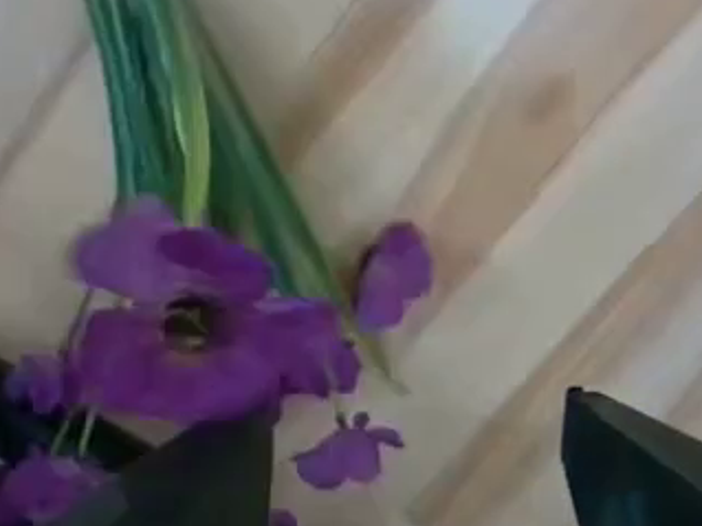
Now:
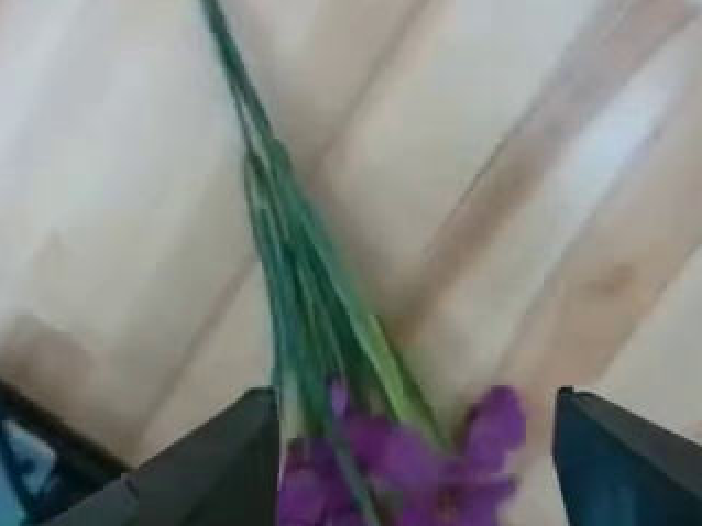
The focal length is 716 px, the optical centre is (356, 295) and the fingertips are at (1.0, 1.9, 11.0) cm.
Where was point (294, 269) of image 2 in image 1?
[140, 50]
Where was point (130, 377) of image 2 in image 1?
out of view
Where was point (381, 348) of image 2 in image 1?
[265, 182]
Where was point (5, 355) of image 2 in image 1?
out of view
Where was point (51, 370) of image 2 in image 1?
out of view
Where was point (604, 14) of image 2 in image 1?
out of view
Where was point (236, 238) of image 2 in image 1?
[59, 20]
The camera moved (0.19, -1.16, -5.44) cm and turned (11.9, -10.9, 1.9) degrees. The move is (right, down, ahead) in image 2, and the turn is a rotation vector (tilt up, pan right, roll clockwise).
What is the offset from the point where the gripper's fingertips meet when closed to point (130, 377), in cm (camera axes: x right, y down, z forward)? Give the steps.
In image 1: out of view, so can't triangulate
Depth by eye: about 29.8 cm
Right of the camera = (x - centre x) * depth / focal length = (130 - 356) * 29.8 / 716 = -9.4 cm
Down from the camera = (y - centre y) * depth / focal length = (377 - 295) * 29.8 / 716 = 3.4 cm
Offset = (right, down, depth) - fingertips = (-9.4, 3.4, 29.8) - (1.0, 1.9, 11.0) = (-10.4, 1.5, 18.8) cm
Between the fingers? no
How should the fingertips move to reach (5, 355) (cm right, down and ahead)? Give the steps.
In image 1: out of view, so can't triangulate
Depth by eye: about 30.1 cm
Right of the camera: about -14.9 cm
Down from the camera: about 2.6 cm
Offset = (right, down, depth) - fingertips = (-14.9, 2.6, 30.1) - (1.0, 1.9, 11.0) = (-15.9, 0.7, 19.1) cm
Between the fingers? no
